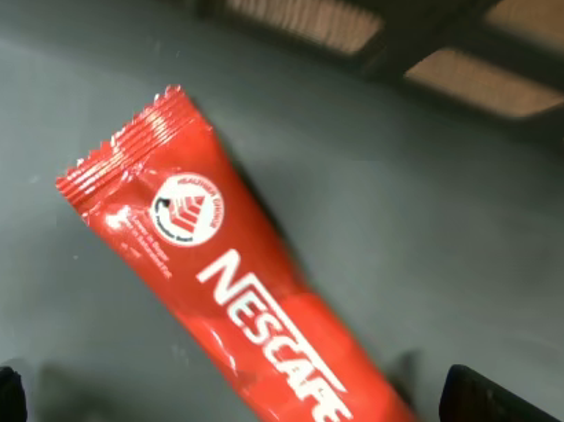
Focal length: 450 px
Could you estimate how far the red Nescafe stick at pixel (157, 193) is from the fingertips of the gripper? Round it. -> 4 cm
